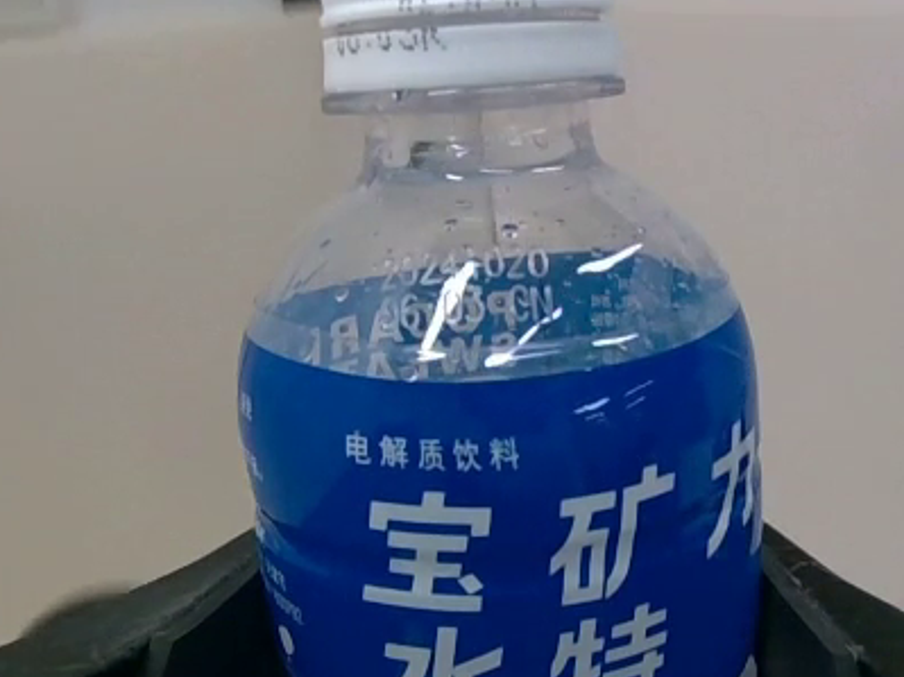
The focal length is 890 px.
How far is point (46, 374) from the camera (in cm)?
50.8
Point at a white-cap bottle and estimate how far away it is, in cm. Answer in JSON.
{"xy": [501, 431], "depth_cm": 8.2}
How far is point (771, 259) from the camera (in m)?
0.654
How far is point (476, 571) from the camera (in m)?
0.086
